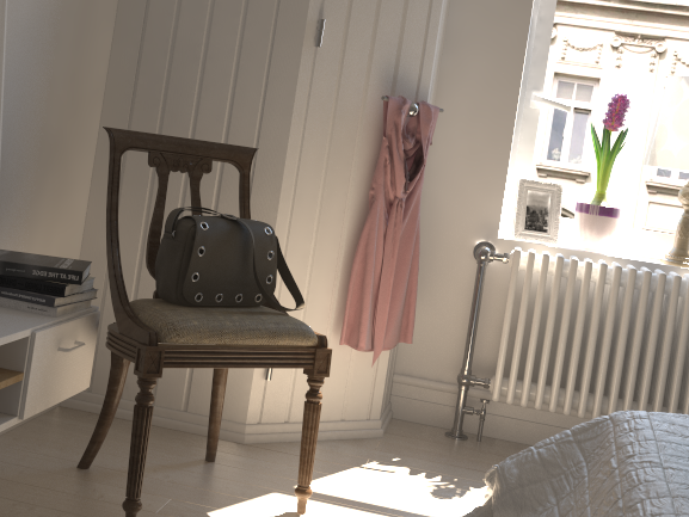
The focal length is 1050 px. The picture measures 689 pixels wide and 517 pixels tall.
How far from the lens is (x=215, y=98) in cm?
320

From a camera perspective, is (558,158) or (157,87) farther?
(558,158)

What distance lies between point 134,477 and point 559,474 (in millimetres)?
959

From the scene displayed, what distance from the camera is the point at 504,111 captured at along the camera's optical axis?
3.70m

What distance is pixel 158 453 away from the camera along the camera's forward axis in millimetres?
3042

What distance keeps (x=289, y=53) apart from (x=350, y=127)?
31cm

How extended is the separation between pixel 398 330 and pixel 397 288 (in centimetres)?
14

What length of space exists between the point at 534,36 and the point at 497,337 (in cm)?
113

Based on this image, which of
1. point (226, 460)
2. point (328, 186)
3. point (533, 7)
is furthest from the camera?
point (533, 7)

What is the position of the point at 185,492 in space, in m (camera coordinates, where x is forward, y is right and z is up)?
(2.76, -0.41, -0.59)

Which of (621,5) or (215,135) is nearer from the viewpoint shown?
(215,135)

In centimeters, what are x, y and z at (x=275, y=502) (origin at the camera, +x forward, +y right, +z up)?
(280, -18, -62)

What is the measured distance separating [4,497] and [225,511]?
0.53m

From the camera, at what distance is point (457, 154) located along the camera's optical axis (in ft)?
12.3

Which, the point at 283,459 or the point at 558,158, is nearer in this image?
the point at 283,459

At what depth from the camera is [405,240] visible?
3480 mm

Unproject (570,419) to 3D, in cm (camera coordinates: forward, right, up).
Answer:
(374, 78, -55)

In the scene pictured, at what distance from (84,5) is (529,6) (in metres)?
1.56

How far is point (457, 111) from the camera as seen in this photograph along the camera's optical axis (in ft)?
12.2

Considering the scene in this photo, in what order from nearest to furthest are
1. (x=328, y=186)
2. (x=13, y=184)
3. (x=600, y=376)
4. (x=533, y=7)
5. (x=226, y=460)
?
1. (x=13, y=184)
2. (x=226, y=460)
3. (x=328, y=186)
4. (x=600, y=376)
5. (x=533, y=7)

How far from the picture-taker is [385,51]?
3.32 m

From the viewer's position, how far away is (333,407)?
3.45 meters

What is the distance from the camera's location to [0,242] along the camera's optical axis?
2.78 meters
